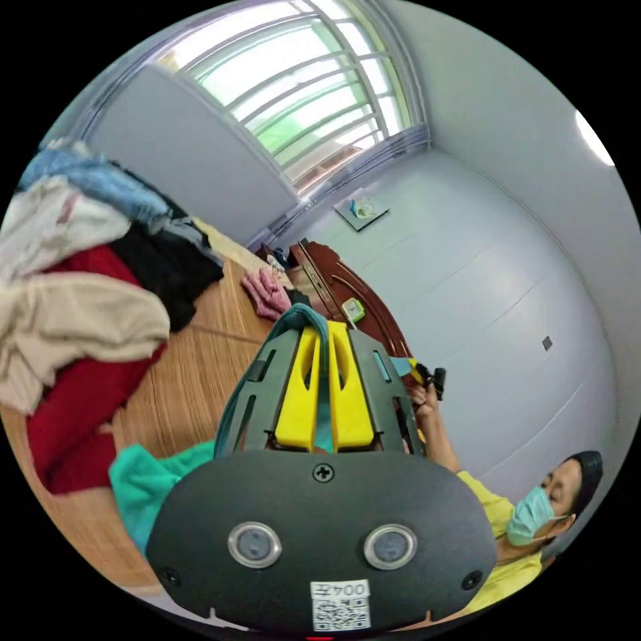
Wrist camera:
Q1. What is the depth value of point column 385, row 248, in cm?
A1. 176.9 centimetres

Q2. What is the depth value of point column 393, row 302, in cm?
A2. 162.3 centimetres

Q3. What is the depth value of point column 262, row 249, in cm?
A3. 205.2 centimetres

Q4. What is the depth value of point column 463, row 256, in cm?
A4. 139.2 centimetres

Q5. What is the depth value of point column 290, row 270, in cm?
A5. 189.3 centimetres

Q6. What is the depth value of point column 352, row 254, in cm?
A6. 191.4 centimetres

